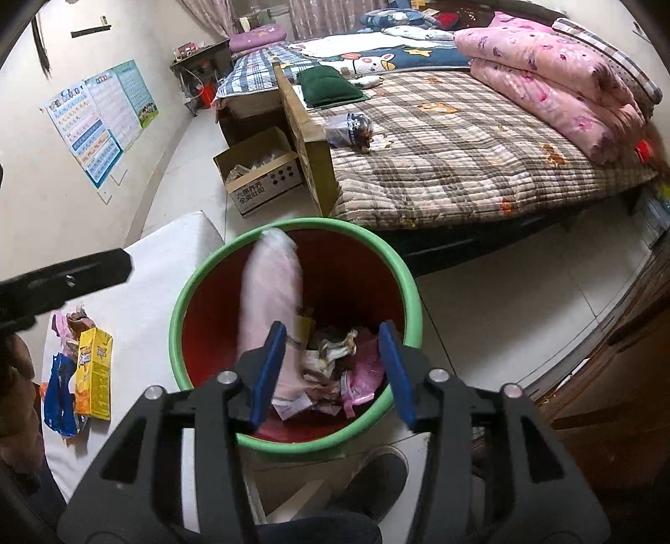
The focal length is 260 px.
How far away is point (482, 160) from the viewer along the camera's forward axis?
40.7cm

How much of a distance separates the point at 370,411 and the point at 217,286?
0.715ft

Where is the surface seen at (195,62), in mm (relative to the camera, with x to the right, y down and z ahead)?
(-1538, -2234, 1903)

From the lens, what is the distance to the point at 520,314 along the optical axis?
0.613 metres

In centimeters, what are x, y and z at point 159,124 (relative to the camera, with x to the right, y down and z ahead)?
(-140.9, -111.7, 151.2)

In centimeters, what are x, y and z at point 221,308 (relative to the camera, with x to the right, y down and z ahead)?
(-13.8, 5.6, 29.2)

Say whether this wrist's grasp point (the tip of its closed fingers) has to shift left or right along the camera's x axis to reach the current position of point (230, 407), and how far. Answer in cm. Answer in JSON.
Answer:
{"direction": "left", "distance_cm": 3.3}

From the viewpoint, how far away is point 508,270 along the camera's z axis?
69.8 cm

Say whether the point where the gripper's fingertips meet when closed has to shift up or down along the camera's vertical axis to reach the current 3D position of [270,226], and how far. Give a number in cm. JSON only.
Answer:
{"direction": "up", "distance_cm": 7.9}

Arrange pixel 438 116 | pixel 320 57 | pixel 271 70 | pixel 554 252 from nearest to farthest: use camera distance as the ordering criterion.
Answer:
pixel 438 116
pixel 554 252
pixel 271 70
pixel 320 57

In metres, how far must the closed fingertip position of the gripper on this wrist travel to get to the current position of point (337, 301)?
0.241

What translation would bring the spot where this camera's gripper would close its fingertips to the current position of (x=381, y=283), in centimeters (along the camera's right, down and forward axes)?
(4.8, -1.5, 13.6)

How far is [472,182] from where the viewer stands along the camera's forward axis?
1.243ft

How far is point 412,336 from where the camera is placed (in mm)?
184

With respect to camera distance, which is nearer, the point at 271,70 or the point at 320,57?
the point at 271,70

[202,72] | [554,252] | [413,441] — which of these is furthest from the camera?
[202,72]

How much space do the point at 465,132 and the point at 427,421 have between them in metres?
0.597

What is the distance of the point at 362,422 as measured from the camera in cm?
16.0

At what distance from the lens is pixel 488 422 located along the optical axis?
0.061 m

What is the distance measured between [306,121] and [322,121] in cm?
27.0

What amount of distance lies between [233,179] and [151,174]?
1011 millimetres

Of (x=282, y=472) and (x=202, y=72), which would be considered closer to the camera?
(x=282, y=472)

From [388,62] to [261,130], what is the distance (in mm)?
619

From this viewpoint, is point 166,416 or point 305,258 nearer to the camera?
point 166,416

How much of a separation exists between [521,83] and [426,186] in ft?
2.239

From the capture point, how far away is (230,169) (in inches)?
36.23

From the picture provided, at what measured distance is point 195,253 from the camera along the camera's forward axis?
328 mm
